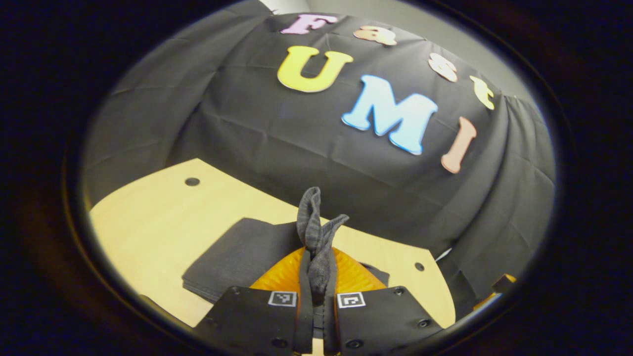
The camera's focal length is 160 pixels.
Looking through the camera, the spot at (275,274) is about 8.5 cm away.
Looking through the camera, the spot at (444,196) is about 56.5 cm away.
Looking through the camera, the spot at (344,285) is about 7.5 cm away.
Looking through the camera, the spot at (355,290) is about 6.7 cm away.
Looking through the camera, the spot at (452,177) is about 53.3 cm away.
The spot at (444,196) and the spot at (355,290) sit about 76.3 cm from each other.
